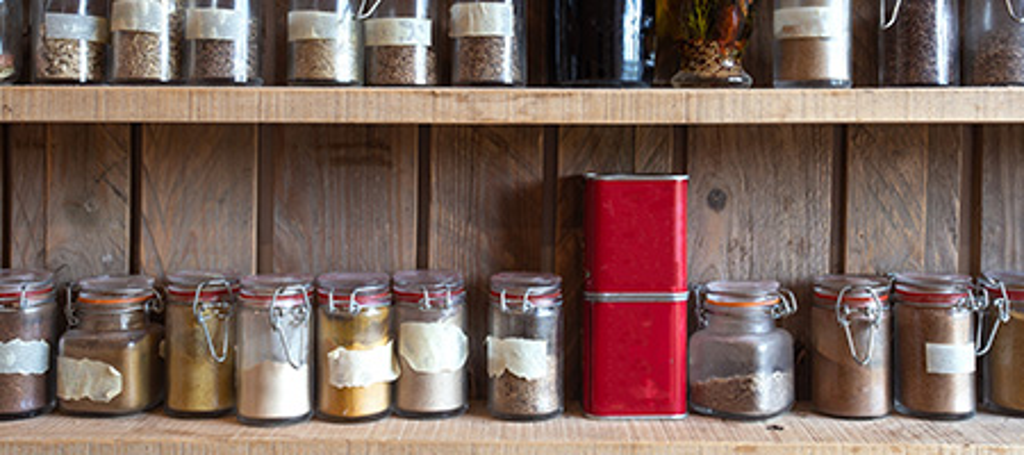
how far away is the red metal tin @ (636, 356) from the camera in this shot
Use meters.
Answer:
Around 1.236 meters
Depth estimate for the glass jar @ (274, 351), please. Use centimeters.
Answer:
Around 120.9 centimeters
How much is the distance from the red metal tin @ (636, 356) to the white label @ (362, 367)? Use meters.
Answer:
Around 0.204 meters
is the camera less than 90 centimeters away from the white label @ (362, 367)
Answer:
No
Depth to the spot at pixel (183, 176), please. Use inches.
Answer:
Around 51.3 inches
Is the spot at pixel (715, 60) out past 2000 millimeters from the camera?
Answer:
No
